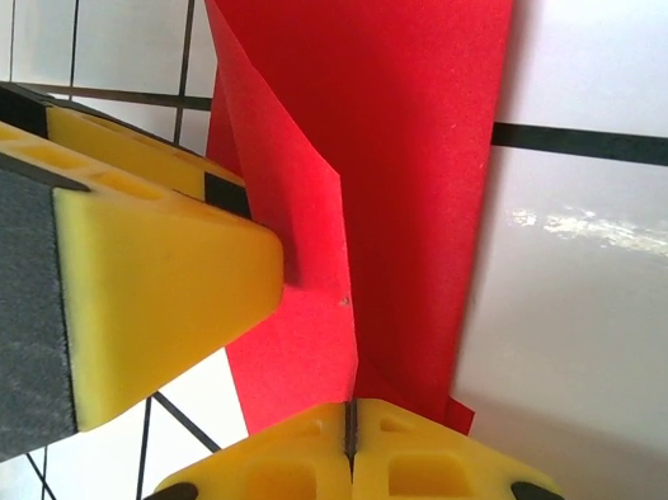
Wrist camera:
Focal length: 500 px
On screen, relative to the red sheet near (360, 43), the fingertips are lower.
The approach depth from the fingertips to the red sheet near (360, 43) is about 1.6 in.
